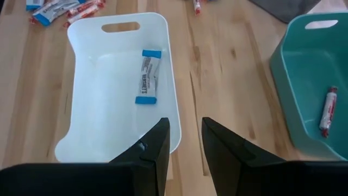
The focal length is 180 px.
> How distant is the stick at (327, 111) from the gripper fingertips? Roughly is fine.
Approximately 28 centimeters.
